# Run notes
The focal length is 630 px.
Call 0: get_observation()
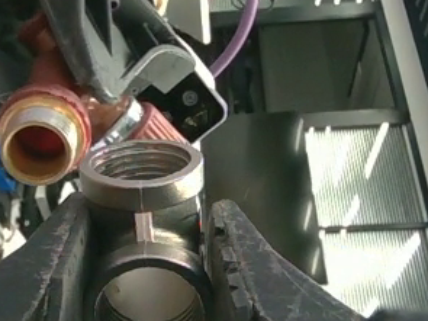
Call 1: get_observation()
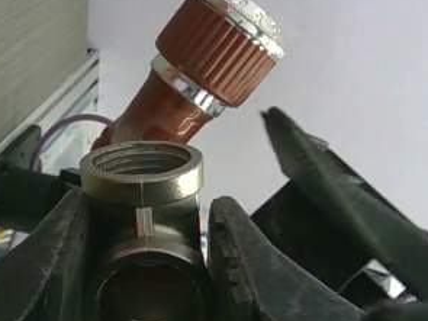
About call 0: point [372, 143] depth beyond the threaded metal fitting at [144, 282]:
4.3 metres
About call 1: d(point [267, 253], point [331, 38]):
0.7 metres
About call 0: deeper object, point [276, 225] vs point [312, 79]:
Point [312, 79]
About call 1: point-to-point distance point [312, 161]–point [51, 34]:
0.5 metres
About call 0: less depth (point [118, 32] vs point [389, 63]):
Point [118, 32]
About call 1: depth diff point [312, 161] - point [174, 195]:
0.1 metres
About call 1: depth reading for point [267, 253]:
0.1 metres
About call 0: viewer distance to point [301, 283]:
0.1 metres
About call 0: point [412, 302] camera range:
4.1 metres
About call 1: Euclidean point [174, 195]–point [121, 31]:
0.7 metres
